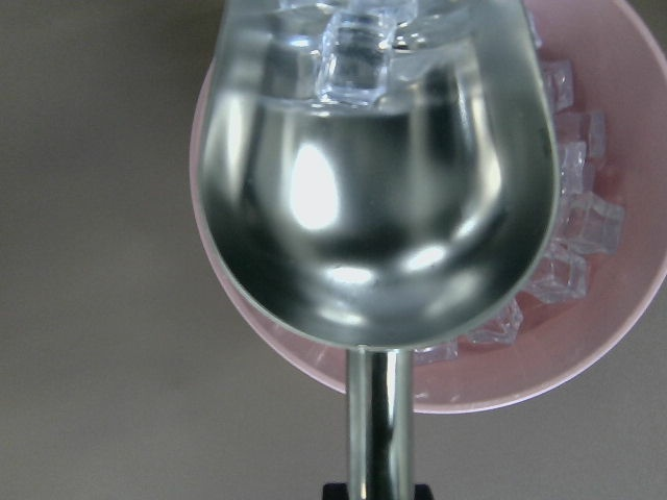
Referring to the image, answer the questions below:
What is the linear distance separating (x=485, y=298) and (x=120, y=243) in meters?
0.239

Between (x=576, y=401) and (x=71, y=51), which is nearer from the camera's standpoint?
(x=576, y=401)

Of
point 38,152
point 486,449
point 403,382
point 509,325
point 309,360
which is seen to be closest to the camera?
point 403,382

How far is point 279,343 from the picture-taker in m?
0.189

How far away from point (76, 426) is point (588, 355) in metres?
0.278

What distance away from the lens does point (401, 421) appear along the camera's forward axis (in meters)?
0.120

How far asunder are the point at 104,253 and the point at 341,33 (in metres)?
0.216

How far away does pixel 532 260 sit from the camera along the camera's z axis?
0.405ft

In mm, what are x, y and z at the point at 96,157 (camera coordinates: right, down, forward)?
(-146, -56, 296)

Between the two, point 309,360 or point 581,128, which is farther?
point 581,128

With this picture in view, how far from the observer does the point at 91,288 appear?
0.954 feet

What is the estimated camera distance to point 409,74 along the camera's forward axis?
0.144 meters

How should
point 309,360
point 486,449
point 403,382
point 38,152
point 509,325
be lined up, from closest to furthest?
1. point 403,382
2. point 309,360
3. point 509,325
4. point 486,449
5. point 38,152

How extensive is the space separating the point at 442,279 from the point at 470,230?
16mm

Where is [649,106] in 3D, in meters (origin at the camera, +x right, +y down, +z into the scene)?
(0.131, -0.059, 0.200)

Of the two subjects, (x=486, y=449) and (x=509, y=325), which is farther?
(x=486, y=449)

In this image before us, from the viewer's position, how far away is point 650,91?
19.8cm

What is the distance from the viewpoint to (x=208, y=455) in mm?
282

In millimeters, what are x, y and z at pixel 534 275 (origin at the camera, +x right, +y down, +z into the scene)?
(92, 12, 222)

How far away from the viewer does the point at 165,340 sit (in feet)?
0.942

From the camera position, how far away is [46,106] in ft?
0.980

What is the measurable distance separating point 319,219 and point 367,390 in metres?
0.048

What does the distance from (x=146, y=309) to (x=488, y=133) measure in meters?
0.229
